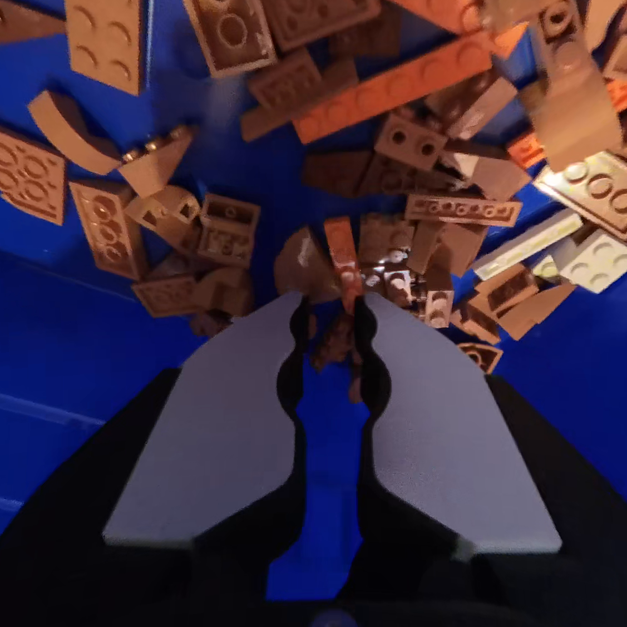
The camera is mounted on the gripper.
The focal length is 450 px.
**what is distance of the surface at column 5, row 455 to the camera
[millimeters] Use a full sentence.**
The distance between the lens and the surface at column 5, row 455 is 128 mm.

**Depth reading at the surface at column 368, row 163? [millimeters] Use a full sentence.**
Seen from the camera, the surface at column 368, row 163 lies at a depth of 123 mm.

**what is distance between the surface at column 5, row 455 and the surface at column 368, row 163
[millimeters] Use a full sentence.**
The direct distance between the surface at column 5, row 455 and the surface at column 368, row 163 works out to 129 mm.

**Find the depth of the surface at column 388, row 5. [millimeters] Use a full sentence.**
From the viewpoint of this photo, the surface at column 388, row 5 is 100 mm away.

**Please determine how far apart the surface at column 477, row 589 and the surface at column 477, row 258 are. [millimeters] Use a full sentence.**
The Euclidean distance from the surface at column 477, row 589 to the surface at column 477, row 258 measures 105 mm.

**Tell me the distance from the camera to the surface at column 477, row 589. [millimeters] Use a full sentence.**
The camera sees the surface at column 477, row 589 at a depth of 61 mm.

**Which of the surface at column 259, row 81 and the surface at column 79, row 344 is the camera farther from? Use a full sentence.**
Of the surface at column 259, row 81 and the surface at column 79, row 344, the one farther from the camera is the surface at column 79, row 344.

